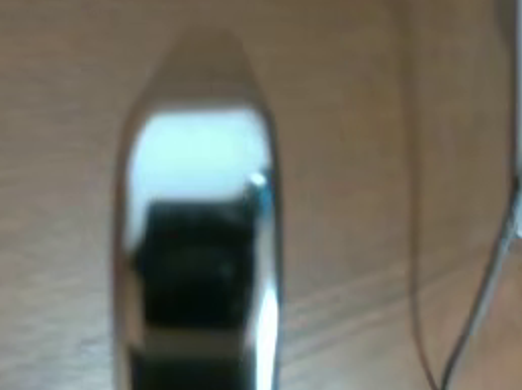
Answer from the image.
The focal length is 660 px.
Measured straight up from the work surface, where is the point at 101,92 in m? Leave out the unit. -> 0.000
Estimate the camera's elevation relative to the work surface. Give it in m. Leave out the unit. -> 0.184
